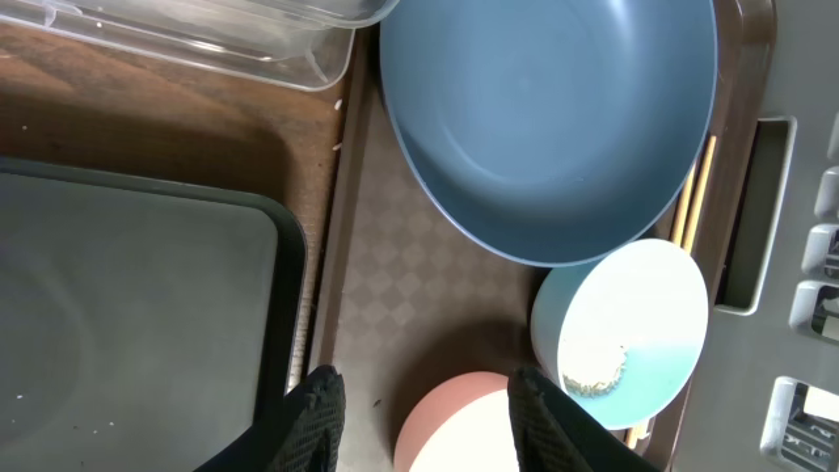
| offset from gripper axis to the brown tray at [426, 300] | 0.3 centimetres to the right and 7.3 centimetres down |
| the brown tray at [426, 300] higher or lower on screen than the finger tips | higher |
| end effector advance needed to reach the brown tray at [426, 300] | 13.9 centimetres |
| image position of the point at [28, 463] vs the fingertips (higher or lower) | lower |
